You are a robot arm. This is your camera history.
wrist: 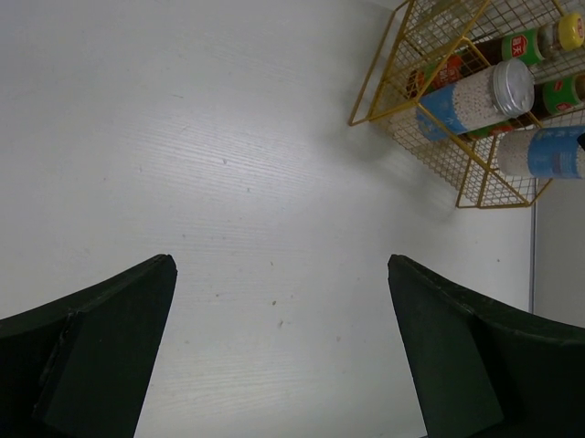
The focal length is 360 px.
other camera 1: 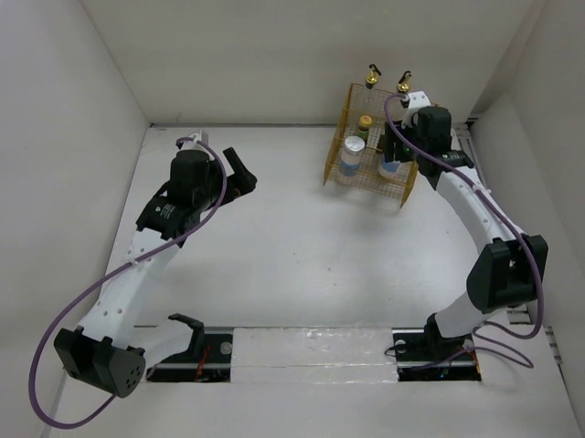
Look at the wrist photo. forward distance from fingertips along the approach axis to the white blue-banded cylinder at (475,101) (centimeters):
25.5
